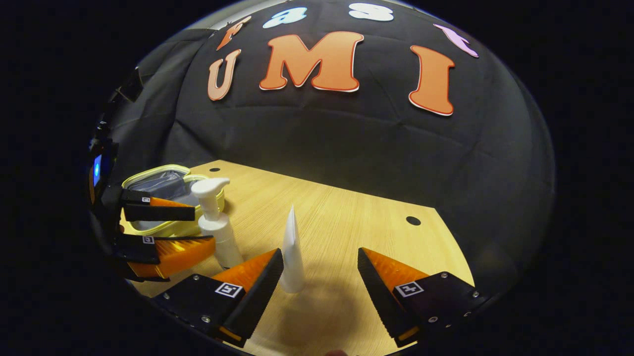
> Would you say the spot at pixel (398,231) is behind the spot at pixel (419,208), depth-wise, from the camera's view? (Y/N)
N
> If I drew a straight line from the spot at pixel (419,208) to the spot at pixel (356,209), how long would it be? [millimeters] Use a full sentence.
Between the spot at pixel (419,208) and the spot at pixel (356,209), the distance is 264 mm.
> If you stretched a string from the spot at pixel (398,231) straight to the spot at pixel (450,206), how long would it be? [millimeters] Use a full sentence.
Taking depth into account, the spot at pixel (398,231) and the spot at pixel (450,206) are 326 mm apart.
> The spot at pixel (431,244) — depth? [millimeters] Use a full sentence.
Seen from the camera, the spot at pixel (431,244) lies at a depth of 314 mm.
> what is distance of the spot at pixel (356,209) to the camera
[millimeters] Use a full sentence.
The spot at pixel (356,209) has a depth from the camera of 464 mm.
> What is the Euclidean distance between the spot at pixel (431,244) and the spot at pixel (326,91)? [millimeters] Use a full sentence.
The actual distance between the spot at pixel (431,244) and the spot at pixel (326,91) is close to 588 mm.
